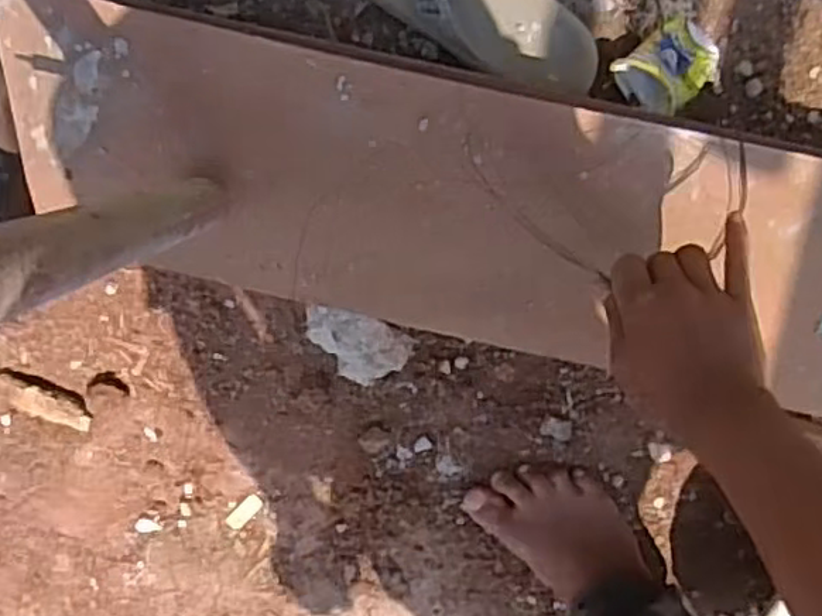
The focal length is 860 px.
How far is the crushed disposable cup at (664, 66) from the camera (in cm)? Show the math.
Edge pixels: (627, 102), (711, 38)
Physical size: about 9.3 cm
Size in pixels = sqrt((711 - 627)^2 + (102 - 38)^2) = 106 px
Distance = focal length * physical size / size in pixels = 860 * 9.3 / 106 = 75.5 cm
